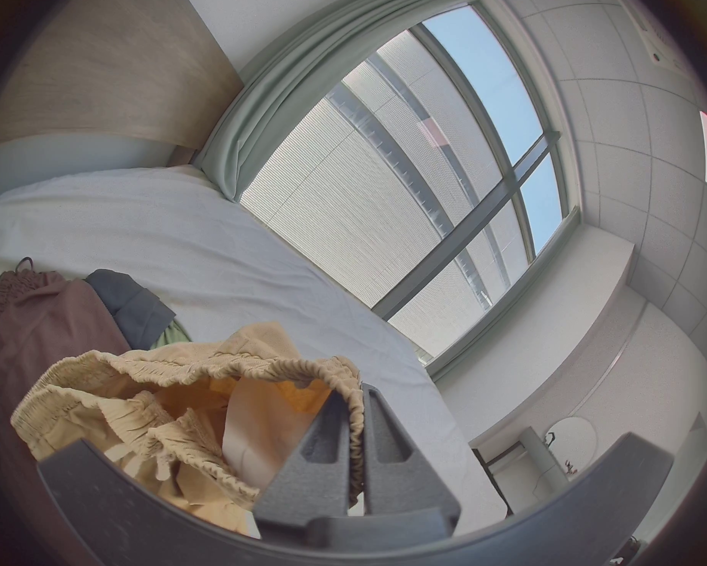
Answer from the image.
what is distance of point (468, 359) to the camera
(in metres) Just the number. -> 1.854
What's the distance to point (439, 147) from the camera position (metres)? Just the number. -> 1.131
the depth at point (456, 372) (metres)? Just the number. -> 1.858
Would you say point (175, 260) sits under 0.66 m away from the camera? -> yes
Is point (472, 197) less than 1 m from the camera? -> no
